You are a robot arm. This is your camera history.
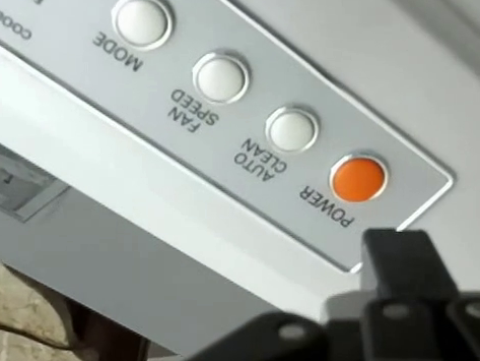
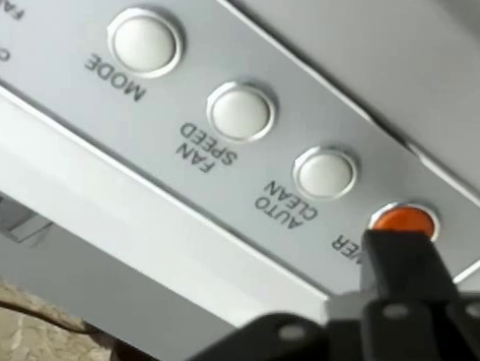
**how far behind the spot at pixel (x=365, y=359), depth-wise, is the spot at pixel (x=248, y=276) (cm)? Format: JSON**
{"value_cm": 8.8}

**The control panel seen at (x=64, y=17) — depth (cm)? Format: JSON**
{"value_cm": 15.7}

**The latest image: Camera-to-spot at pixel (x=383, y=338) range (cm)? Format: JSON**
{"value_cm": 11.7}

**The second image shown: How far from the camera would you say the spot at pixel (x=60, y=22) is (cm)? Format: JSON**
{"value_cm": 15.8}

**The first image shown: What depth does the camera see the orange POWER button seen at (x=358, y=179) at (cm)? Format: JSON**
{"value_cm": 22.5}

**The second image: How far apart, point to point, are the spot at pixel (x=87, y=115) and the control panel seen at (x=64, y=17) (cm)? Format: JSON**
{"value_cm": 2.4}

